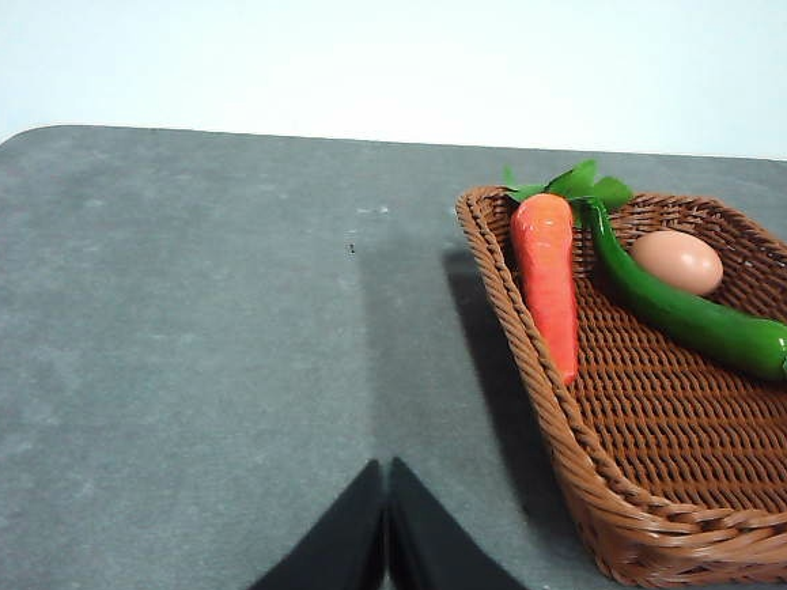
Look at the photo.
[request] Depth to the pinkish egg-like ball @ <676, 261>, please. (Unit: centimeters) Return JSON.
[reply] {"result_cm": 39.5}
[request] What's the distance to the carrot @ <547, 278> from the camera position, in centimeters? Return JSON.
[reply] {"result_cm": 35.2}
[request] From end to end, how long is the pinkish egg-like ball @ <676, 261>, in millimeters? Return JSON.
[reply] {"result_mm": 59}
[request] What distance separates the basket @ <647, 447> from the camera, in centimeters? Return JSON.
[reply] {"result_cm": 29.7}
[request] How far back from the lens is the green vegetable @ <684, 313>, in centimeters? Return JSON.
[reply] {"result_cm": 36.0}
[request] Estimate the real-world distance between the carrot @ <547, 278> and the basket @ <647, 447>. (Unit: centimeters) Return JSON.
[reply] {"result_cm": 10.8}
